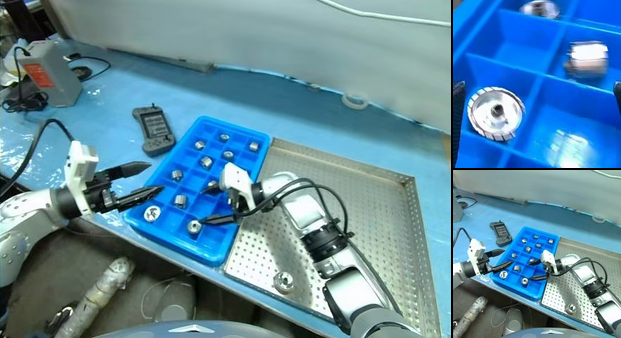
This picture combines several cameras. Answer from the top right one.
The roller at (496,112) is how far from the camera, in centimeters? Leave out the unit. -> 14.9
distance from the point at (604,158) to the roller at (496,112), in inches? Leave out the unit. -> 2.7
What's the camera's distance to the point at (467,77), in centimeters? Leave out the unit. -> 16.3
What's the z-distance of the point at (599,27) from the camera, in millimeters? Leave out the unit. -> 200
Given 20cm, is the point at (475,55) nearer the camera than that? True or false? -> True
